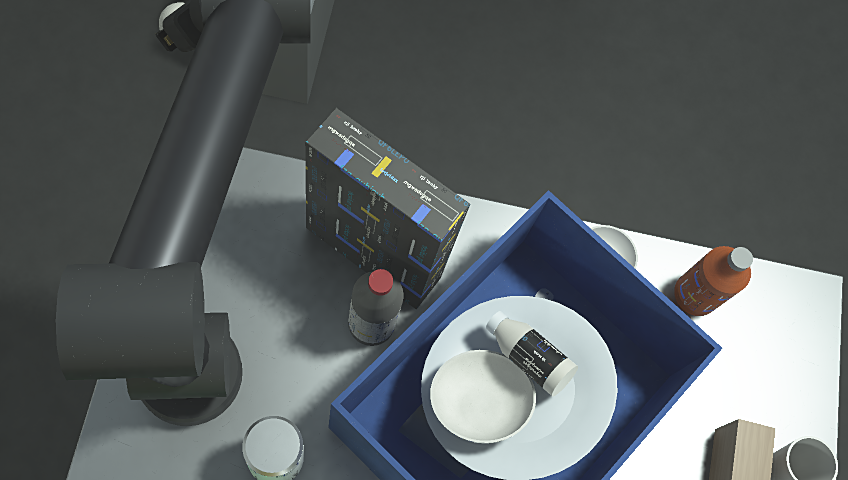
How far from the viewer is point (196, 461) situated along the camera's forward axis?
129.5 cm

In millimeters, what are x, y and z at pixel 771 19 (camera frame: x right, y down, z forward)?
(957, -607, 2709)

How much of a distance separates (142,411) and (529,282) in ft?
1.859

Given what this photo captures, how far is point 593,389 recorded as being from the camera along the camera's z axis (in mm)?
1249

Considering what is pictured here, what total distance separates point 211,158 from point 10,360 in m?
1.443

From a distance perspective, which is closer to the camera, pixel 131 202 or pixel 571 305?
pixel 571 305

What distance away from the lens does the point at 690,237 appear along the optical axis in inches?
96.61

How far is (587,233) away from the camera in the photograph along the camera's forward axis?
4.217 ft

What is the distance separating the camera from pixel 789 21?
106.82 inches

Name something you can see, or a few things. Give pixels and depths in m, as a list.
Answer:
- bottle [375,307]: 1.233 m
- bowl [482,396]: 1.267 m

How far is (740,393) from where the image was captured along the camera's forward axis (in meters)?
1.409

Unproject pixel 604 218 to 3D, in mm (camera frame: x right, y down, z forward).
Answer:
(449, -53, 2446)

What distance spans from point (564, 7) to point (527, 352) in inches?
64.47

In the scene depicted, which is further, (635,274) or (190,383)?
(635,274)

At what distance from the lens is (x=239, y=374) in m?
1.308

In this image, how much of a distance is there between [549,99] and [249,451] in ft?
5.175

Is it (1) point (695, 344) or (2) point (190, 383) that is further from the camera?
(1) point (695, 344)

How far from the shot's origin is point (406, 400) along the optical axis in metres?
1.350
